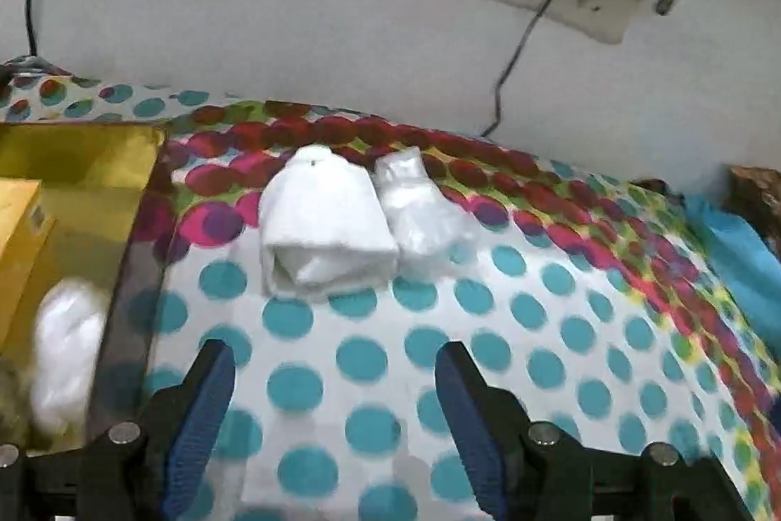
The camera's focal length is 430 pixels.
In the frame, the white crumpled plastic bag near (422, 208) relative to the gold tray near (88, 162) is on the right.
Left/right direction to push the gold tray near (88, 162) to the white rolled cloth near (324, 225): right.
